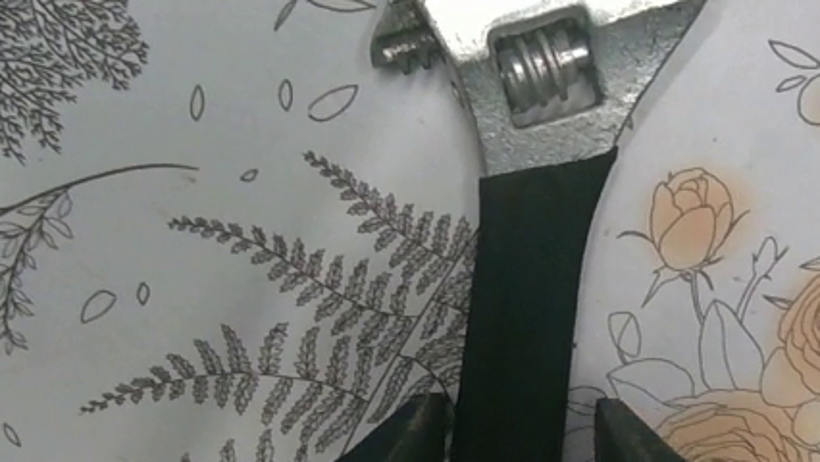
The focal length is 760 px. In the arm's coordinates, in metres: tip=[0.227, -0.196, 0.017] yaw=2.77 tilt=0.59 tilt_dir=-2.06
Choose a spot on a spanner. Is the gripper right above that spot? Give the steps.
Spanner: pixel (553, 41)
Going straight down, the gripper lands at: (516, 413)
Gap right in the picture ≈ 0.005 m
Gap up in the picture ≈ 0.069 m
Picture right, in the arm's axes = (cos(yaw), sin(yaw)) = (cos(2.77), sin(2.77)) = (-0.932, 0.363)
Picture up, in the arm's axes = (-sin(yaw), cos(yaw)) = (-0.363, -0.932)
Move = gap right × picture right + gap up × picture up = 0.005 × (-0.932, 0.363) + 0.069 × (-0.363, -0.932) = (-0.030, -0.062) m
Goal = tip + move = (0.227, -0.196) + (-0.030, -0.062) = (0.197, -0.258) m
Distance to move = √((-0.030)² + (-0.062)²) = 0.069 m
Lined up (within 0.02 m)? 0.069 ≥ 0.02, so no
